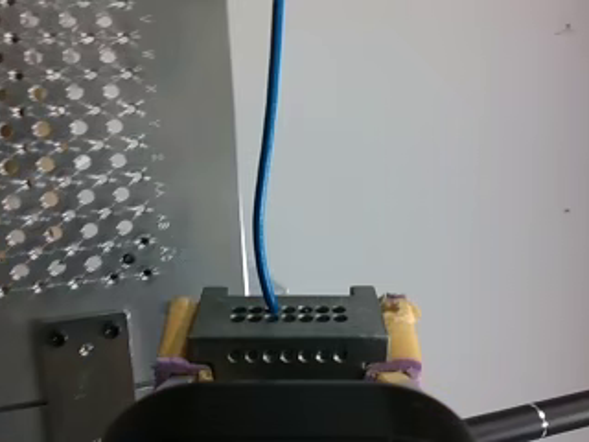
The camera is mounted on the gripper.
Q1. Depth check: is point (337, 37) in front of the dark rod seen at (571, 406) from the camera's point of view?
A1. Yes.

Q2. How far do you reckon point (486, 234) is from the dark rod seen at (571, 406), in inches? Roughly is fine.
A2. 7 inches.

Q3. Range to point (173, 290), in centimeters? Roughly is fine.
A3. 35 centimeters.

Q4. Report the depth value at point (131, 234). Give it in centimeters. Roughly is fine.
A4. 34 centimeters.

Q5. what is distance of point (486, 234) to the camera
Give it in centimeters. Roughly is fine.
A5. 45 centimeters.

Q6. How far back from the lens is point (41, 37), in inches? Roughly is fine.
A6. 12 inches.

